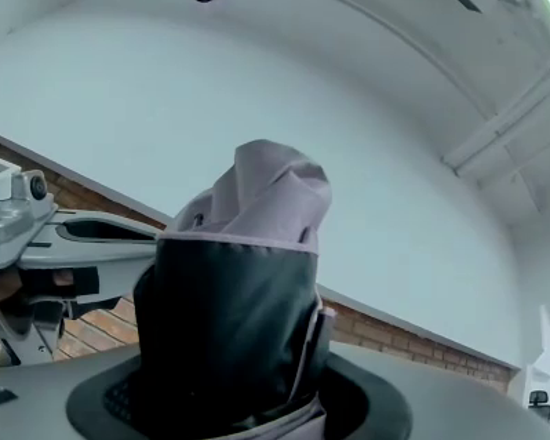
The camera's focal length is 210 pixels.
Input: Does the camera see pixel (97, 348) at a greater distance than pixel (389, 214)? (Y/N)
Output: N
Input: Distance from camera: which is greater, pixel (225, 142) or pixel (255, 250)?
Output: Pixel (225, 142)
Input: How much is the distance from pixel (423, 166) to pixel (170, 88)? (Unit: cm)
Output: ~158.1 centimeters
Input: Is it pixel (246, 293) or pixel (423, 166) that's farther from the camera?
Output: Pixel (423, 166)
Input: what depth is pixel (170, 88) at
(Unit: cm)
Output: ~77.7 centimeters
